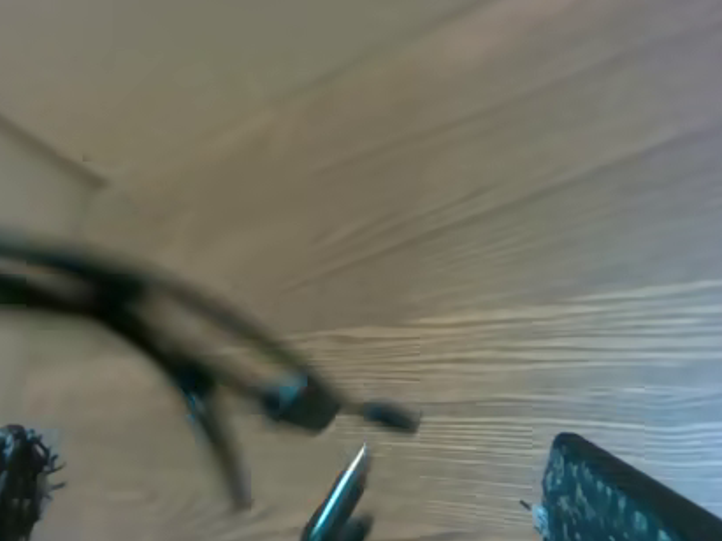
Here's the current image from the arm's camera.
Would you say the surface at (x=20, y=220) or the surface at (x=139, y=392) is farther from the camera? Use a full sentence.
Of the surface at (x=20, y=220) and the surface at (x=139, y=392), the more distant from the viewpoint is the surface at (x=20, y=220).
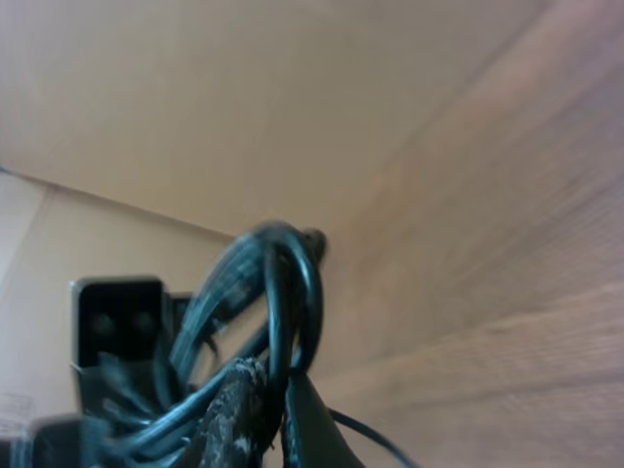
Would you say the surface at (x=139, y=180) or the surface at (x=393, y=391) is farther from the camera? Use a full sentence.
Of the surface at (x=139, y=180) and the surface at (x=393, y=391), the more distant from the viewpoint is the surface at (x=139, y=180).
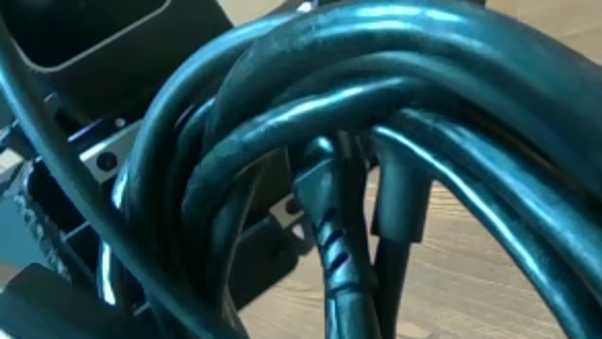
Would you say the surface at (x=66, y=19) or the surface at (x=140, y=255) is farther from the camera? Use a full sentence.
Of the surface at (x=66, y=19) and the surface at (x=140, y=255), the more distant from the viewpoint is the surface at (x=66, y=19).
